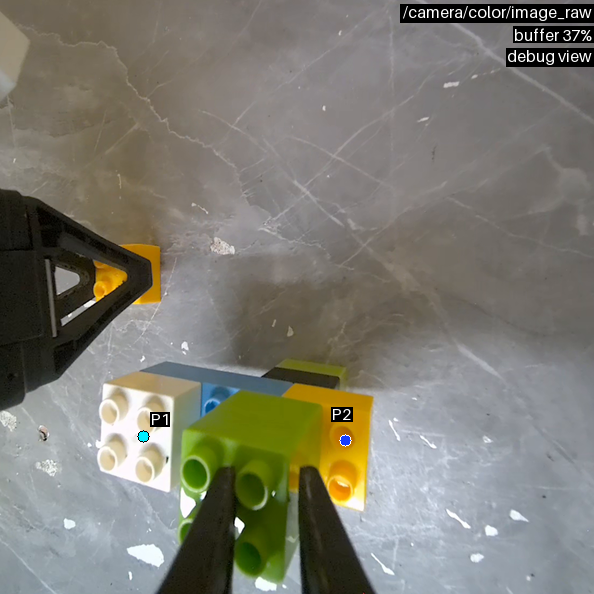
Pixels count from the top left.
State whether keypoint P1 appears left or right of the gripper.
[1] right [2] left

[2]

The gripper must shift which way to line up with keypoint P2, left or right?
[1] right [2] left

[1]

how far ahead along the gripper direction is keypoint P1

2.5 centimetres

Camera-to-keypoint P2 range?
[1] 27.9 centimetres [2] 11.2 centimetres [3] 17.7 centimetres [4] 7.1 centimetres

[2]

